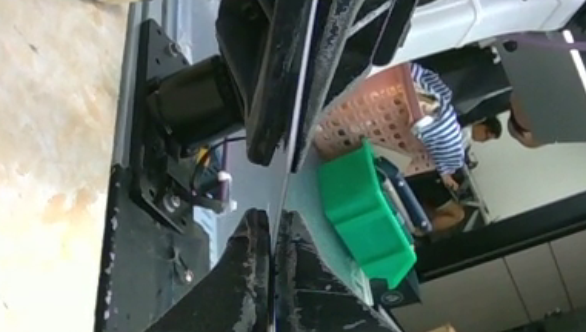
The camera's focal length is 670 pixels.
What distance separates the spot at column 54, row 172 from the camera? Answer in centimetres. Maybe 37.8 cm.
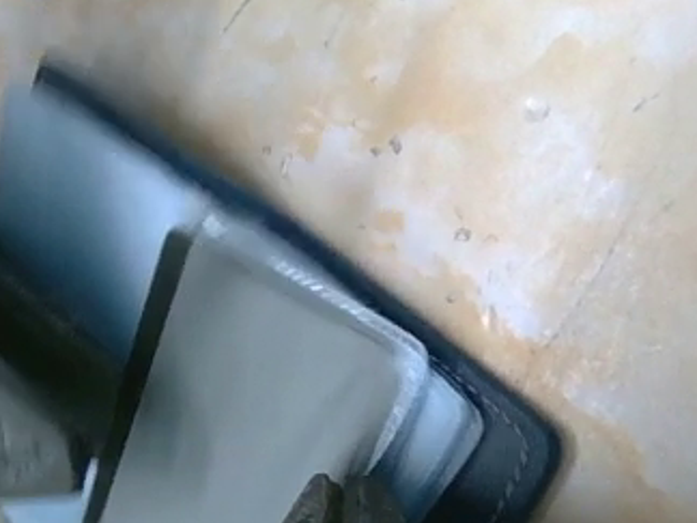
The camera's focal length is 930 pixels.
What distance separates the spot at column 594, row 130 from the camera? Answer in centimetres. Maybe 13.2 cm.
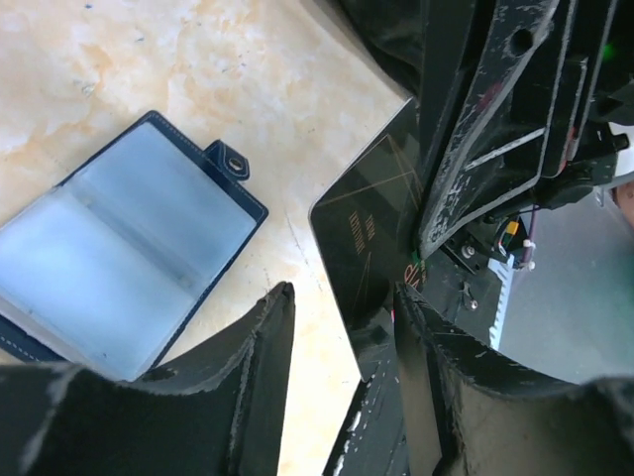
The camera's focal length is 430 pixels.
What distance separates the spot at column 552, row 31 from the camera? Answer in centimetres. Maybe 15.1 cm.
